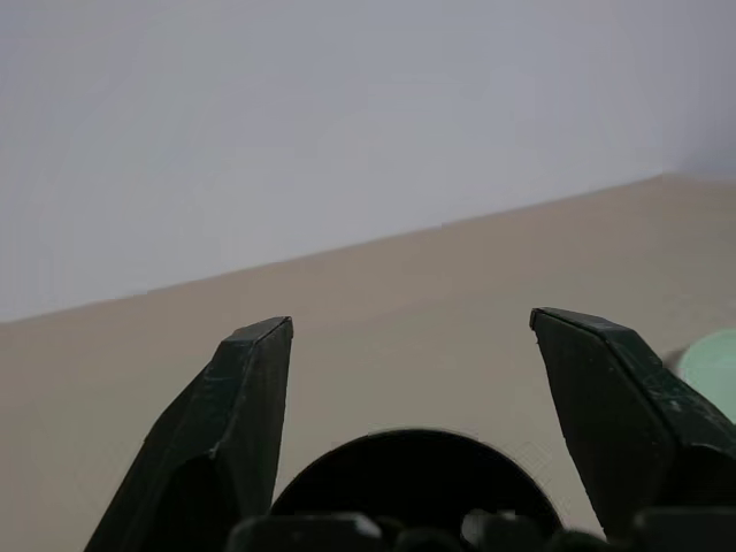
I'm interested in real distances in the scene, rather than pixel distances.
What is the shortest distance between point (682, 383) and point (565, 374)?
0.076 ft

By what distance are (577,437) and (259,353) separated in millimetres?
59

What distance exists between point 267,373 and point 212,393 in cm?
1.4

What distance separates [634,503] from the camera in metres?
0.065

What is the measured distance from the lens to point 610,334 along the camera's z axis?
78mm

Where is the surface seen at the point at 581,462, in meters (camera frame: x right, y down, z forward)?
(0.038, 0.033, 0.080)

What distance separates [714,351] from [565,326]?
308mm

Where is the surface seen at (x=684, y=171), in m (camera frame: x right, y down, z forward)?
(0.577, -0.195, 0.811)

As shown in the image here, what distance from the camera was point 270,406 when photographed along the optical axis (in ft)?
0.266

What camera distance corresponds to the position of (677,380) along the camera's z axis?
67 mm

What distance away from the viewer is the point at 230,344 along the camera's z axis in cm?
7.9

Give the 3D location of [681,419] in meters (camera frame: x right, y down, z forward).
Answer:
(0.043, 0.019, 0.061)

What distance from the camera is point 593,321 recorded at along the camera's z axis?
8.5cm

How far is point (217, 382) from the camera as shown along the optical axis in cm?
6.9

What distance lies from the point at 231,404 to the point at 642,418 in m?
0.059

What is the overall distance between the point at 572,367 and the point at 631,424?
0.065ft

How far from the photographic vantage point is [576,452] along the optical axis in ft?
0.268

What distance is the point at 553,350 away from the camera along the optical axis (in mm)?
94
